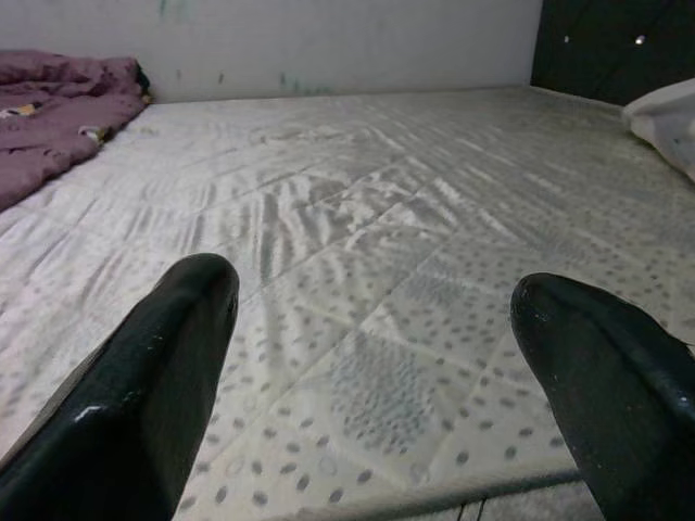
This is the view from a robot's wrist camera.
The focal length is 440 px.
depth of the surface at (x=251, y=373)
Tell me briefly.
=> Close to 0.298 m.
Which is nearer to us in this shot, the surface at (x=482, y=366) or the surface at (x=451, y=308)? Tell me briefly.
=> The surface at (x=482, y=366) is in front.
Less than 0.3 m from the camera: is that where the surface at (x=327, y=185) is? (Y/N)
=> N
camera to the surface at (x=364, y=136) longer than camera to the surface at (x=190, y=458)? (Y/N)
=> Y
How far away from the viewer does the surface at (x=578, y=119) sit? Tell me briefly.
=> Its depth is about 1.047 m.
